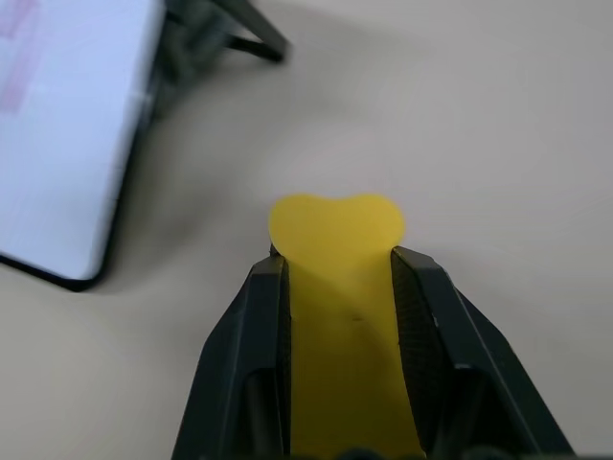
The distance from the eraser at pixel x=336, y=231 to the point at x=245, y=326 is 0.041 m.
From the viewpoint of this photo, the eraser at pixel x=336, y=231 is 0.099 m away.
Comparing the point at x=87, y=293 with the point at x=393, y=332, the nearer to the camera is the point at x=393, y=332.
